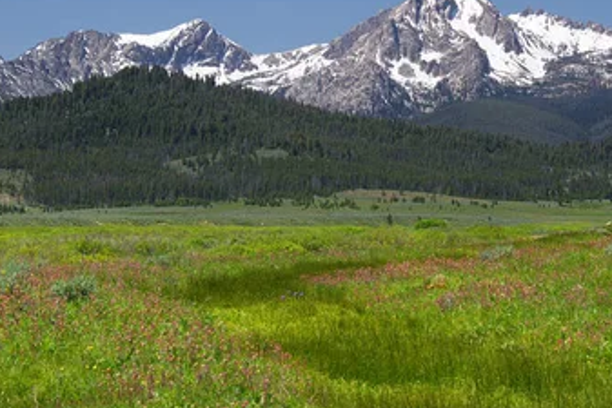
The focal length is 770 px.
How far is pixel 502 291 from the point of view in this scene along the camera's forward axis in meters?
18.8

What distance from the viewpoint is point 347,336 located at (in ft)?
51.9

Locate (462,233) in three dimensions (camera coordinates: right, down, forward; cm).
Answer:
(1331, 250, 6509)

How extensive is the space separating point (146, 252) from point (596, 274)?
1268 inches

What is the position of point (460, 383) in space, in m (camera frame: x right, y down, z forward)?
(2.21, 2.56, 11.02)

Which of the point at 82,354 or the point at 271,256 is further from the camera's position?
the point at 271,256

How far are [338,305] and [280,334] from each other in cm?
492

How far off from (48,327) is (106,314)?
193 cm

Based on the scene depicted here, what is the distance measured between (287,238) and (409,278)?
3170cm

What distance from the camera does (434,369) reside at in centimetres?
1228

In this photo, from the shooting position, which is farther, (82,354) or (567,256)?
(567,256)

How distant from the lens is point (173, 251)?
47158 mm

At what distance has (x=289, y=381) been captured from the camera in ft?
34.2

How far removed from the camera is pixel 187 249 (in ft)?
159

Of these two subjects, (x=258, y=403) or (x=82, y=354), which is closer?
(x=258, y=403)

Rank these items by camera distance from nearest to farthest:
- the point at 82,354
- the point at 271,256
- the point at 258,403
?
1. the point at 258,403
2. the point at 82,354
3. the point at 271,256

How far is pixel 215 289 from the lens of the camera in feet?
89.4

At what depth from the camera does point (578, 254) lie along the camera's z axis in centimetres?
2737

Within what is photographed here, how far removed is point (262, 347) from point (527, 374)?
16.5ft

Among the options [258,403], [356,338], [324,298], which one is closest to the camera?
[258,403]

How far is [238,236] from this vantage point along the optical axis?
61.9 metres

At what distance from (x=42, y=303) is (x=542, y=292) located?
11492 millimetres

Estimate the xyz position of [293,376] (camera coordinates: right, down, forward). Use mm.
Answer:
(-163, 2400, 10944)
